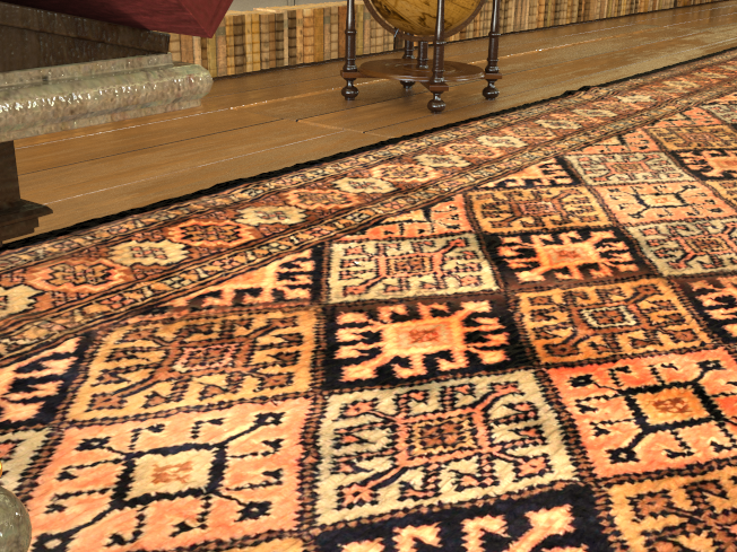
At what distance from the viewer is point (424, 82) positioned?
7345 mm

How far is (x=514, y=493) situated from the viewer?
2450 mm

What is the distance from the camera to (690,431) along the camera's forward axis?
9.08ft

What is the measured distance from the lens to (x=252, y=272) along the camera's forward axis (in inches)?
155

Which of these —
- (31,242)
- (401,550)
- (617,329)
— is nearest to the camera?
(401,550)

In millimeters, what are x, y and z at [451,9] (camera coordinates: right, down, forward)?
(598, -1902, 7258)

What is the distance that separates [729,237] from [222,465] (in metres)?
2.89

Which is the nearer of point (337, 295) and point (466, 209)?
point (337, 295)

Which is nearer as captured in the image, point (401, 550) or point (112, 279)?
point (401, 550)

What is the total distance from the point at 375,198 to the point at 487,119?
2.25 meters

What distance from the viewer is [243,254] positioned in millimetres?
4128

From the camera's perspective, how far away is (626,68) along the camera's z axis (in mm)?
9761

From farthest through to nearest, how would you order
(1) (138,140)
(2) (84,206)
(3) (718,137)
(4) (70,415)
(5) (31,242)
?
(3) (718,137)
(1) (138,140)
(2) (84,206)
(5) (31,242)
(4) (70,415)

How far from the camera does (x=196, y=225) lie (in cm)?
451

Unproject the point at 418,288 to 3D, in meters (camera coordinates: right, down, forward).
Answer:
(0.19, 0.05, 3.80)

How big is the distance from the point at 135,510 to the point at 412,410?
85 cm

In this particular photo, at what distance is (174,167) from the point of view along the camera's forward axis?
5590 millimetres

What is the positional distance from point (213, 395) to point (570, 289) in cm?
154

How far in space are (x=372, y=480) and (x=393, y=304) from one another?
123cm

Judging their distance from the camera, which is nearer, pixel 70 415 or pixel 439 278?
pixel 70 415

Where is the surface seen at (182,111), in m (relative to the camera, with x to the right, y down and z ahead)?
(-1.28, -1.14, 7.10)

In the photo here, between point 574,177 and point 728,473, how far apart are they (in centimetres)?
314

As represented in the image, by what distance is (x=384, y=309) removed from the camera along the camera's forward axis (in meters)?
3.60
